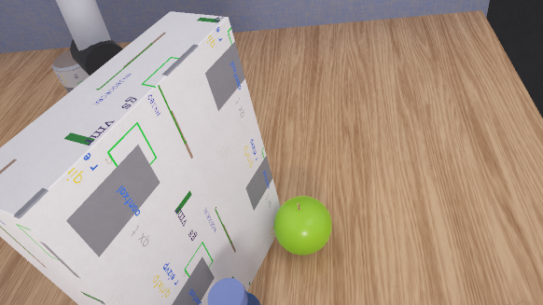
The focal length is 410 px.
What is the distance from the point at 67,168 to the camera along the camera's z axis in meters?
0.233

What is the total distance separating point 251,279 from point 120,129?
11.02 inches

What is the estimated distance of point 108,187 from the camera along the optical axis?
260 mm

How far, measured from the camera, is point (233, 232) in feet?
1.364

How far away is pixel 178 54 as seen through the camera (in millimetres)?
299

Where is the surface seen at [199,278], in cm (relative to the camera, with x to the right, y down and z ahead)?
(-6.3, 11.1, 37.6)

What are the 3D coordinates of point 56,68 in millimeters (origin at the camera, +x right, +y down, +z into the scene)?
(-336, -133, 665)

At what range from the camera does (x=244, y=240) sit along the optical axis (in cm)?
44.2

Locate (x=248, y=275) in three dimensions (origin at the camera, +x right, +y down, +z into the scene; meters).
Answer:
(-0.024, 0.137, 0.469)

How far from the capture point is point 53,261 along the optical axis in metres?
0.256

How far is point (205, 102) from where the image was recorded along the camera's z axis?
12.90 inches

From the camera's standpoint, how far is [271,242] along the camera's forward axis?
1.671ft

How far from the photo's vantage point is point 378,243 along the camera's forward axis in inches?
18.99
